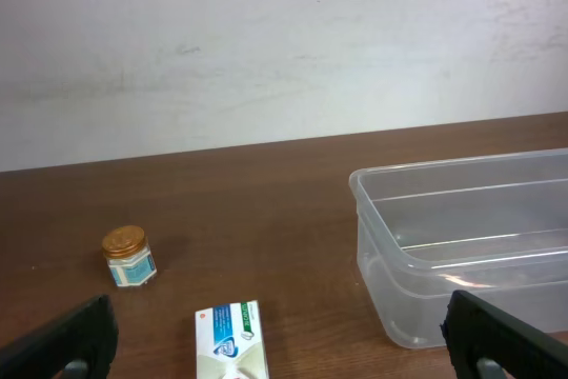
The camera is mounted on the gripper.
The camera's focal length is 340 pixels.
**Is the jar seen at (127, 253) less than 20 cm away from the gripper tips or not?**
No.

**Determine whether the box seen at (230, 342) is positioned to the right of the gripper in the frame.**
No.

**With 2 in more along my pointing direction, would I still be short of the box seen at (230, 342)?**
Yes.

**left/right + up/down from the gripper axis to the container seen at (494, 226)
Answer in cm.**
21.5 right, 11.4 down

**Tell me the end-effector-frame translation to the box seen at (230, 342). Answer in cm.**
3.9 left, 13.7 down, 10.4 forward

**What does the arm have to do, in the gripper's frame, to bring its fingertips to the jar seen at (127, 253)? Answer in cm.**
14.6 left, 12.0 down, 18.8 forward

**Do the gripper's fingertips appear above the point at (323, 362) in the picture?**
Yes.

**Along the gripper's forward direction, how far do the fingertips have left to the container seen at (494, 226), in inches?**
8.9

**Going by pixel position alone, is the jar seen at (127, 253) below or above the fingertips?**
Above.

